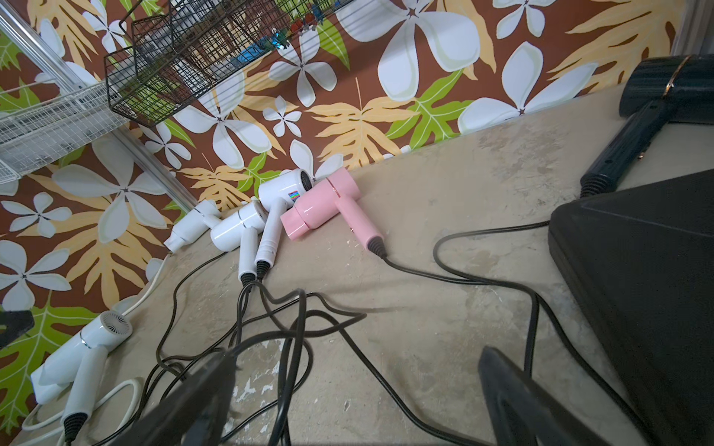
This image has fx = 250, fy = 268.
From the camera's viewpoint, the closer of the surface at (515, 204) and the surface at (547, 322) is the surface at (547, 322).
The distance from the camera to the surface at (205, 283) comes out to 54.4 centimetres.
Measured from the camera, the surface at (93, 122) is 55.5 centimetres away.
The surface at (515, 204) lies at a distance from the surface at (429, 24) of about 33.6 centimetres.
